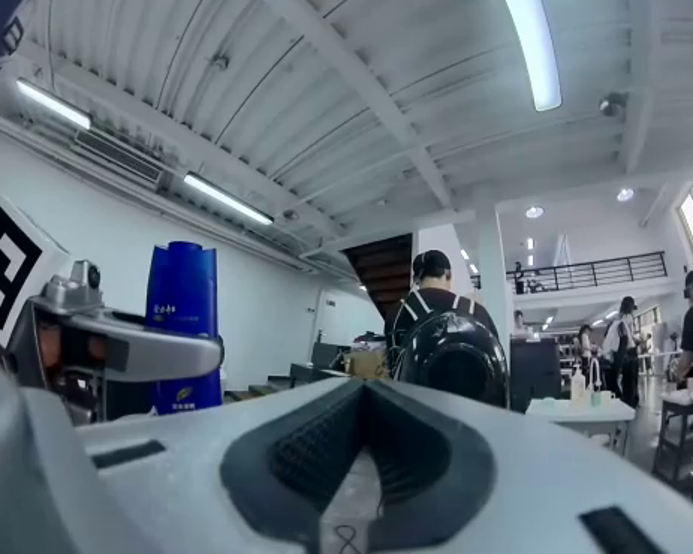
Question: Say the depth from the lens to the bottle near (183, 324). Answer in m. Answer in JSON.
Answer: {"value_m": 0.142}

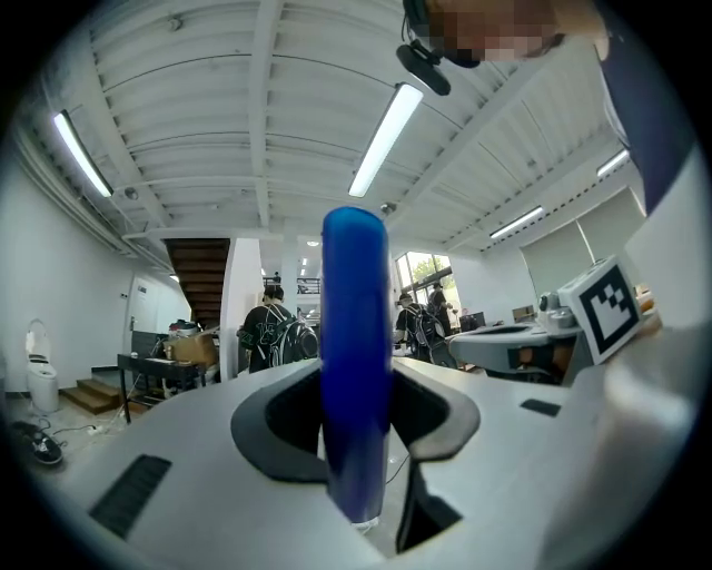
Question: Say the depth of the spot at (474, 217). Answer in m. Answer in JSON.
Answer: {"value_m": 2.688}

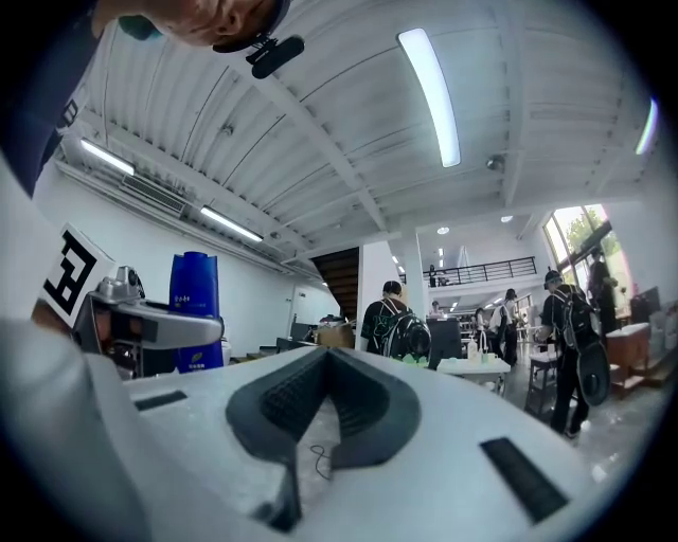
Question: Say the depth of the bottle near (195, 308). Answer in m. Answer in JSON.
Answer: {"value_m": 0.130}

